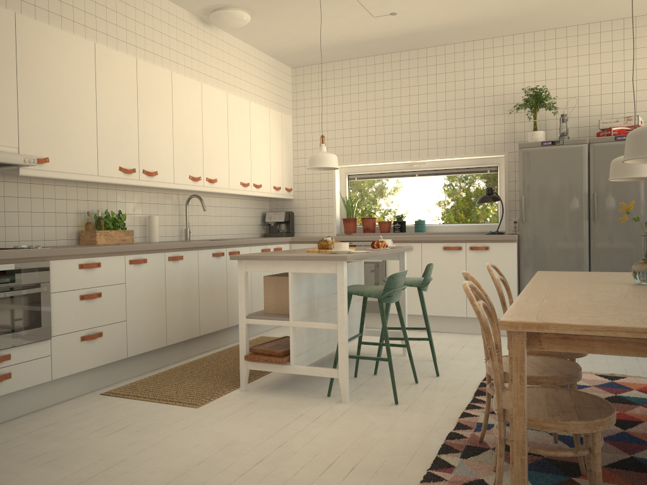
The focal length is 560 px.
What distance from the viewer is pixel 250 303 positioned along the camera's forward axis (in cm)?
523

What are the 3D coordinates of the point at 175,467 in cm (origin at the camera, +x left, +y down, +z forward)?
(64, 99, 243)

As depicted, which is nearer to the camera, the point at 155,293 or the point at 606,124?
the point at 155,293

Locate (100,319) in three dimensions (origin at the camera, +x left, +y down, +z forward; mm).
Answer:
(1425, 516, 3575)

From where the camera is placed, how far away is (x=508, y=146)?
5566 mm

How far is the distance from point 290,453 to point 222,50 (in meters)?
3.92

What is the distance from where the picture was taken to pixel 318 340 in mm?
3750

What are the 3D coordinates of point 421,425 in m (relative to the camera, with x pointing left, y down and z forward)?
(-0.50, 0.96, 2.88)

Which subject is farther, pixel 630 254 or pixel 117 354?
pixel 630 254

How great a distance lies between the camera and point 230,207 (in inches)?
234

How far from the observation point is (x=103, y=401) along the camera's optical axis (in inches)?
133

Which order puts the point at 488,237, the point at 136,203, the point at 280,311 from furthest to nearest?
the point at 488,237 > the point at 136,203 > the point at 280,311

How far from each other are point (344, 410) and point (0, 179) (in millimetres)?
2587

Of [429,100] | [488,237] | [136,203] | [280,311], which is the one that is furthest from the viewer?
[429,100]

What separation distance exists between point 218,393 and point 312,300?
824 mm

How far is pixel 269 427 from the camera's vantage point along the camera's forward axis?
114 inches

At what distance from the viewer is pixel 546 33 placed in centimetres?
540

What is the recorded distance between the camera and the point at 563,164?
4891 millimetres

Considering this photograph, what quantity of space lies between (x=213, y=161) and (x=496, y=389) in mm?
3811

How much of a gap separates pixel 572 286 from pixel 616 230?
109 inches

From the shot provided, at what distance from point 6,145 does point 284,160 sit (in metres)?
3.41

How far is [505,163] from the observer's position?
18.3 ft

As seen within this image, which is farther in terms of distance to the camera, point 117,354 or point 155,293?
point 155,293
